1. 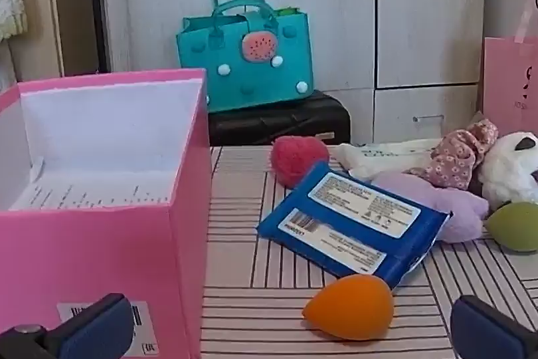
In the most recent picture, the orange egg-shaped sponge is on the right.
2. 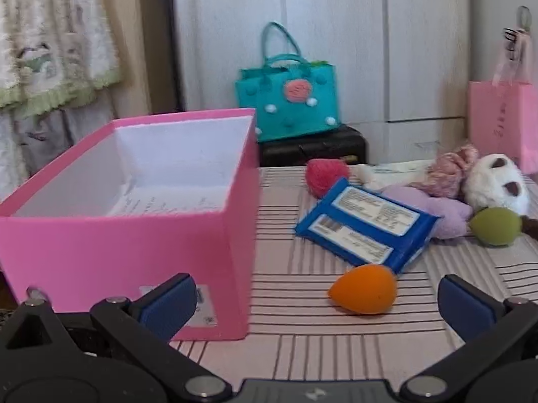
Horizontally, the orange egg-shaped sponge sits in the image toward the right.
